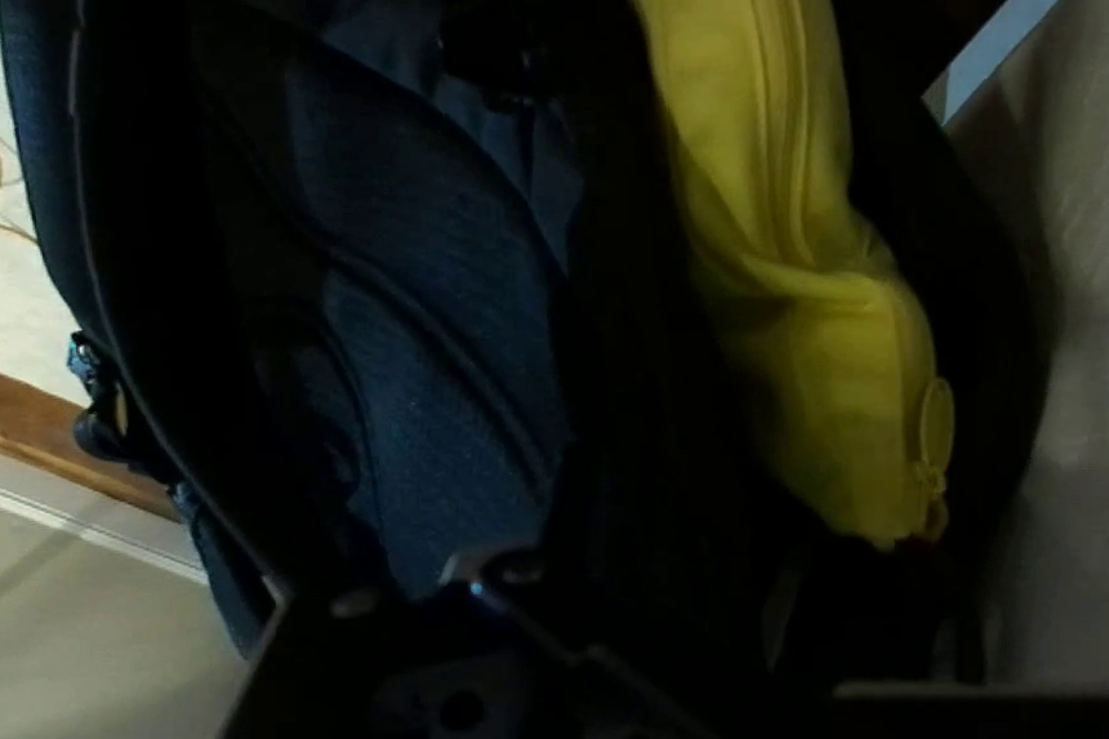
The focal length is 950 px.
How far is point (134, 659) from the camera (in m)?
2.806
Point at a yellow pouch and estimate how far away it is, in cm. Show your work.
Pixel: (785, 240)
Opposite edges: (690, 269), (862, 216)
Apparent span = √((862 − 690)² + (269 − 216)²) = 180 px
True span ≈ 5.1 cm
Depth = focal length × true span ÷ apparent span = 950 × 5.1 ÷ 180 = 26.9 cm
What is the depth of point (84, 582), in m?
2.824
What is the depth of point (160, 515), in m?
3.013
